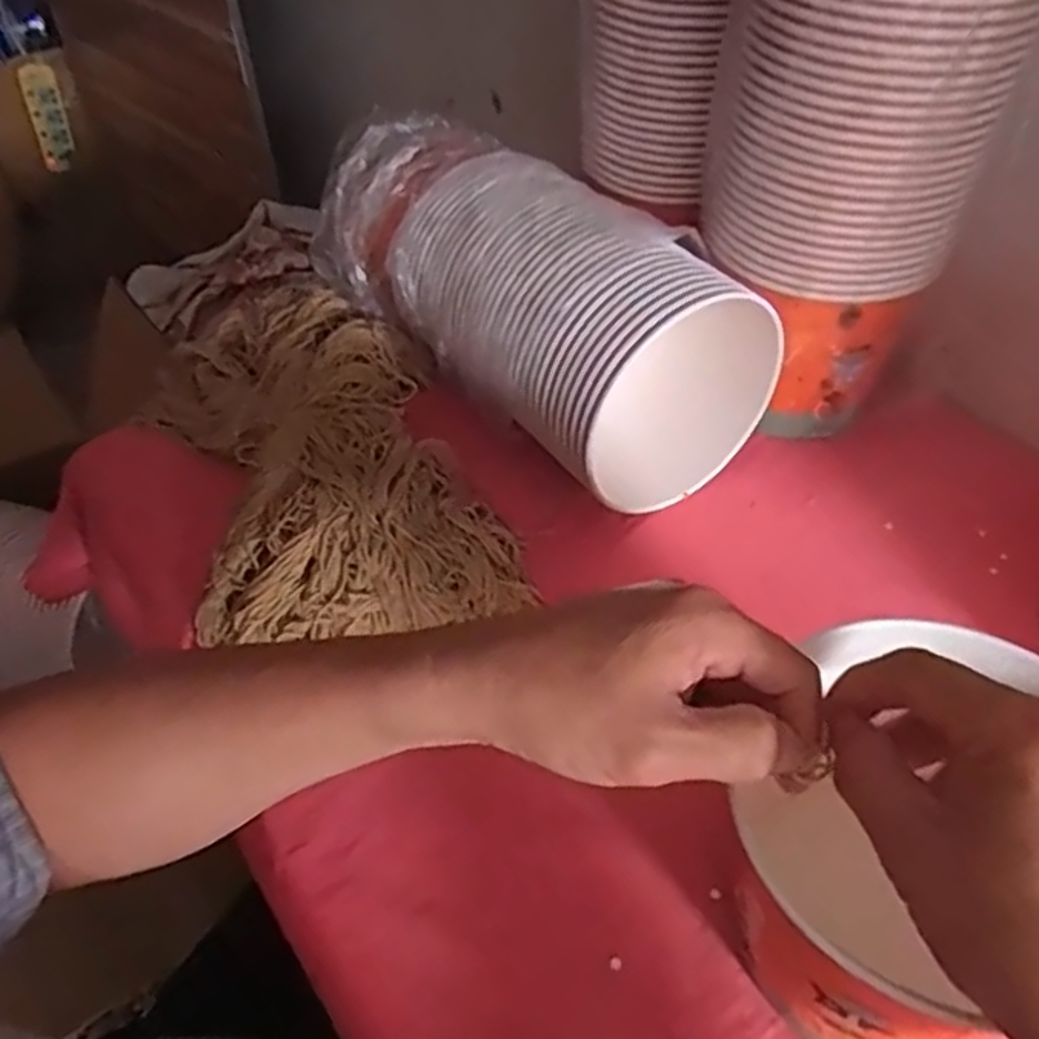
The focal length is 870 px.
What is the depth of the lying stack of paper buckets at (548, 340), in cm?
66.2
